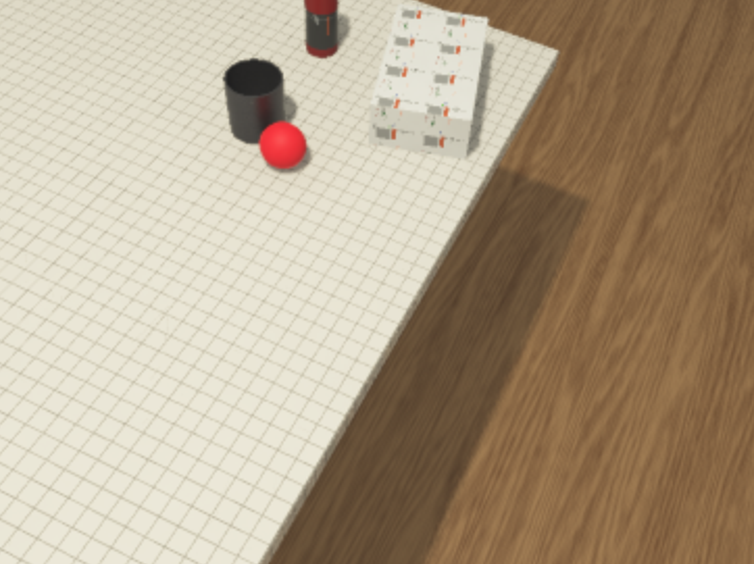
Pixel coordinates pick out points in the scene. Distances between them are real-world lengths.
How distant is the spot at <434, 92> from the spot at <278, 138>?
20.2cm
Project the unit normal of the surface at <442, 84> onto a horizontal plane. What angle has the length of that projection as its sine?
0 deg
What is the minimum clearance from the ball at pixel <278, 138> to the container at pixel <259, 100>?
0.9cm
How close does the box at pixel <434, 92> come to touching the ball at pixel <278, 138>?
8.1cm
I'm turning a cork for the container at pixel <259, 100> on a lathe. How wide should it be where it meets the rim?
6.6cm
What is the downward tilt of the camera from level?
54 deg
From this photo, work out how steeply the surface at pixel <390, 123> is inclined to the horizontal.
90 deg
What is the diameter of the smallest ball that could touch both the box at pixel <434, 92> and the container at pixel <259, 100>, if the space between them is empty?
10.8cm
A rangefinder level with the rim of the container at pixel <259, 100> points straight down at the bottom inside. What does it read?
7.2cm
